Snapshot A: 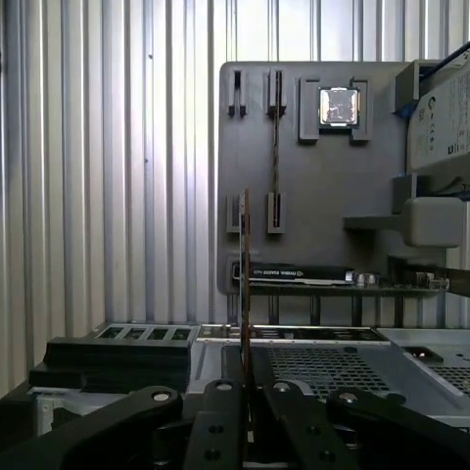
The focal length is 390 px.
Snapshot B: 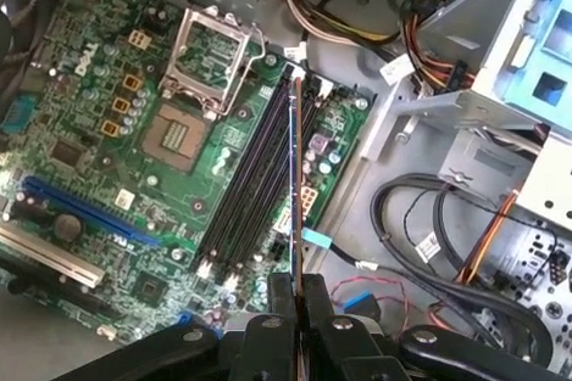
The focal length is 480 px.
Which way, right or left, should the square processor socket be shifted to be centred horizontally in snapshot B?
Right
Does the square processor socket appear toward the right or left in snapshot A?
Right
